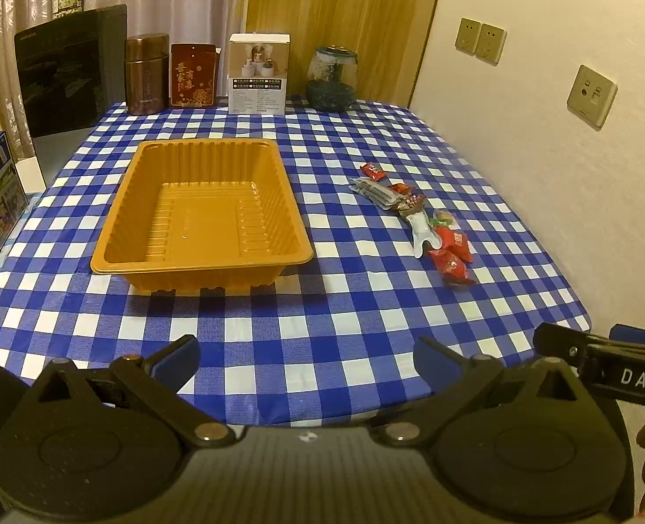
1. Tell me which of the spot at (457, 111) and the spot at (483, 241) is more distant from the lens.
the spot at (457, 111)
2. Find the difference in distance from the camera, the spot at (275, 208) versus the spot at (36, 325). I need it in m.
around 0.156 m
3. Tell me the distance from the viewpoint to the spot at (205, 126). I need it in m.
around 0.621 m
